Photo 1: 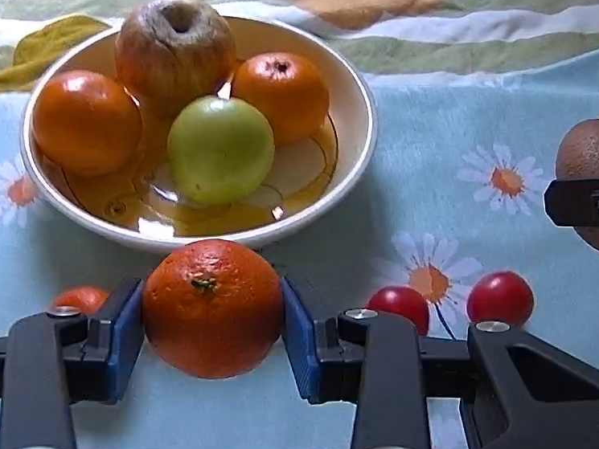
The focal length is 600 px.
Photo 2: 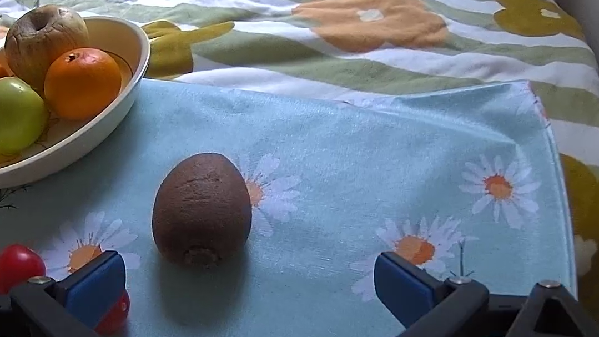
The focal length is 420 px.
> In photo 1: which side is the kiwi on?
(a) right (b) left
a
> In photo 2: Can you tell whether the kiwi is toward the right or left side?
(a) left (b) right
a
